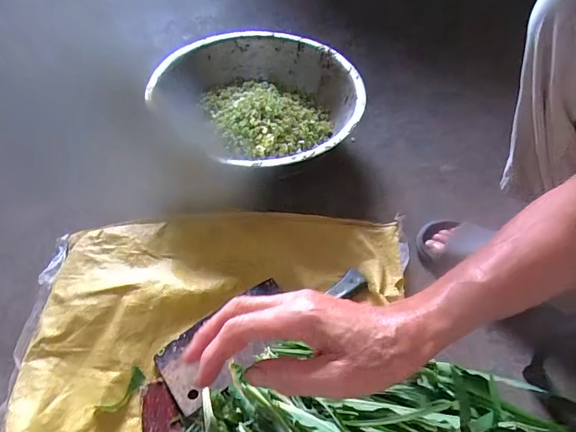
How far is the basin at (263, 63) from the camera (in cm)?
66.2
